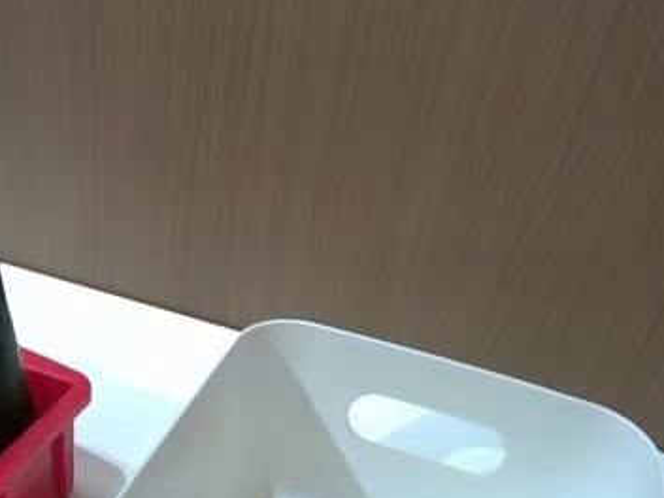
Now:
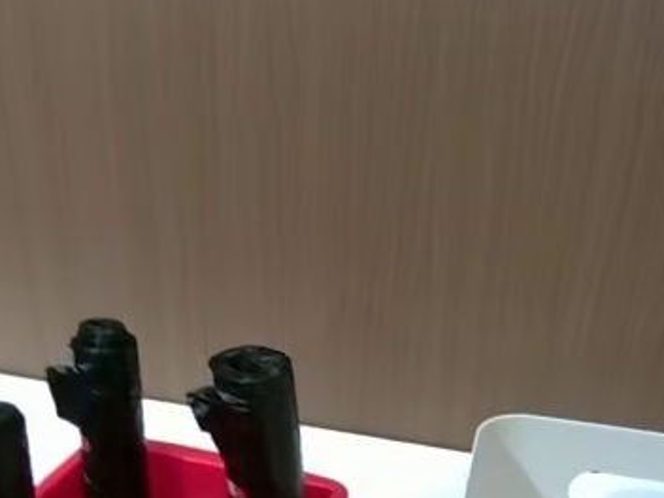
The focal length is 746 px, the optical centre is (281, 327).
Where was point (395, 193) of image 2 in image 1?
[225, 31]
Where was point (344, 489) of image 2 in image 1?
[87, 383]
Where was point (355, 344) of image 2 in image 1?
[177, 211]
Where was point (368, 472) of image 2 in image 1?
[173, 358]
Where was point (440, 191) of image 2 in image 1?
[278, 35]
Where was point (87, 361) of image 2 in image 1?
out of view
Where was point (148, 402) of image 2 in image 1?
out of view
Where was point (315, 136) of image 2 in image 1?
out of view
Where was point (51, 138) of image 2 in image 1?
out of view
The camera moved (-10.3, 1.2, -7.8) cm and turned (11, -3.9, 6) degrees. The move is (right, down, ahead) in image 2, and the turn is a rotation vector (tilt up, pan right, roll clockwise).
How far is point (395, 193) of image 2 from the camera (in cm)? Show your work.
Match in image 1: (225, 31)
Lens distortion: small
With the camera's turn undone = (225, 31) rotated by (-11, 3.9, -6) degrees = (256, 192)
Disparity in x = 256 - 395 = -139 px
Pixels from centre = 256 - 281 = -25 px
Depth = (focal length * move right - pixels from centre * move ahead) / disparity = (746 * (-10.3) - (-25) * (-7.8)) / (-139) = (-7683.8 - 195) / (-139) = -7878.8 / (-139) = 56.7 cm
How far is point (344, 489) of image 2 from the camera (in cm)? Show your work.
Match in image 1: (87, 383)
Lens distortion: small
With the camera's turn undone = (87, 383) rotated by (-11, 3.9, -6) degrees = (149, 547)
Disparity in x = 149 - 344 = -195 px
Pixels from centre = 149 - 281 = -132 px
Depth = (focal length * move right - pixels from centre * move ahead) / disparity = (746 * (-10.3) - (-132) * (-7.8)) / (-195) = (-7683.8 - 1029.6) / (-195) = -8713.4 / (-195) = 44.7 cm
